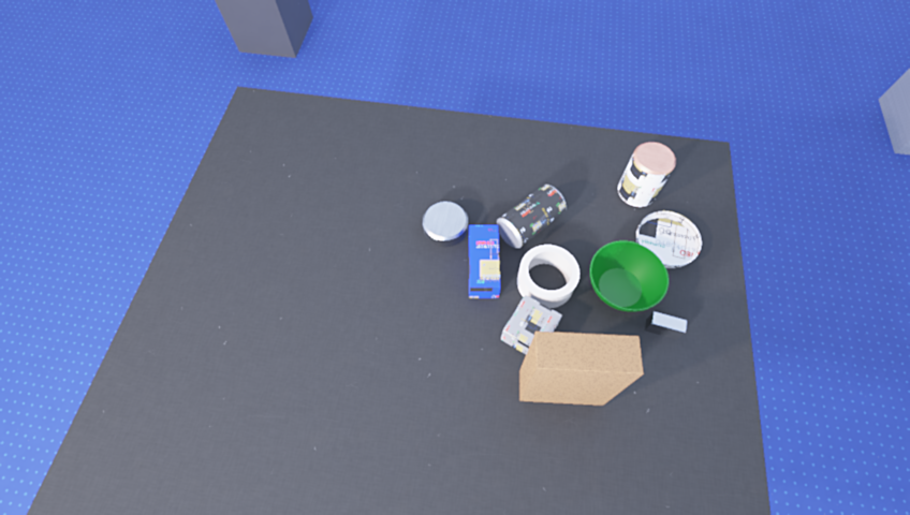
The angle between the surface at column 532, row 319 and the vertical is 90 deg.
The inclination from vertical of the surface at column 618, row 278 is 90 deg.
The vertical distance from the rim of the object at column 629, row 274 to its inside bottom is 2 in.
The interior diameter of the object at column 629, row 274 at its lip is 5 in.
